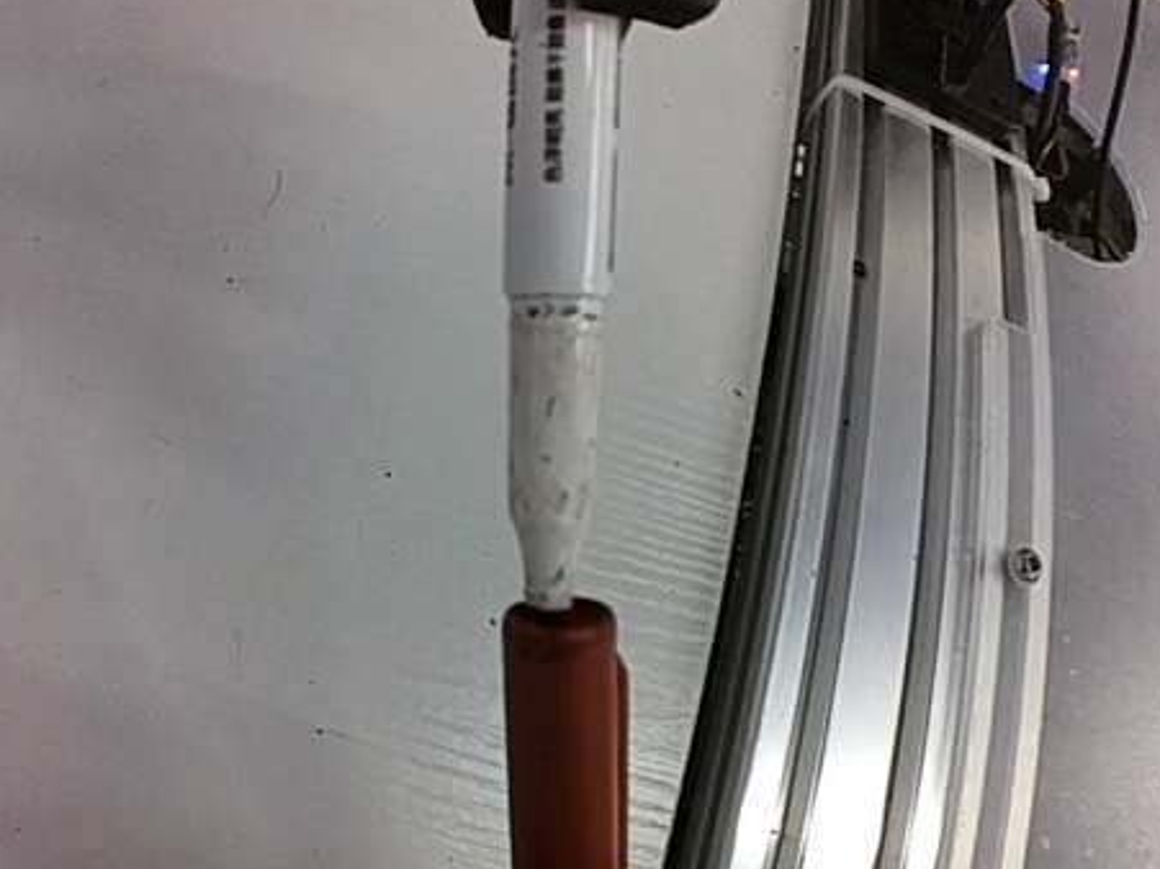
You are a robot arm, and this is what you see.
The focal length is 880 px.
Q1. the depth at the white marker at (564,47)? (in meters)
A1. approximately 0.070 meters

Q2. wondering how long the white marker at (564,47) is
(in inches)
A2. approximately 2.2 inches

